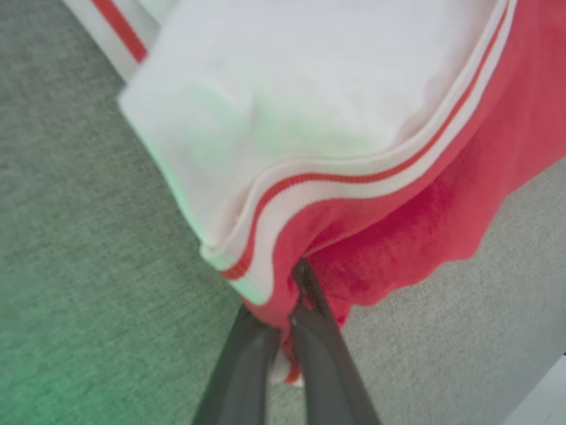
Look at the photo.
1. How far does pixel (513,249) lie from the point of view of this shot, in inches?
about 6.3 inches
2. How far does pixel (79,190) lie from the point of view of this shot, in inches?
about 3.5 inches
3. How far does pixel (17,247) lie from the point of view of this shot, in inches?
about 3.4 inches
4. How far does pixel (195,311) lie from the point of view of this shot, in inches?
about 4.0 inches
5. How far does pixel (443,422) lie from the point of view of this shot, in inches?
about 6.2 inches
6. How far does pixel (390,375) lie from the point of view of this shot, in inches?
about 5.3 inches
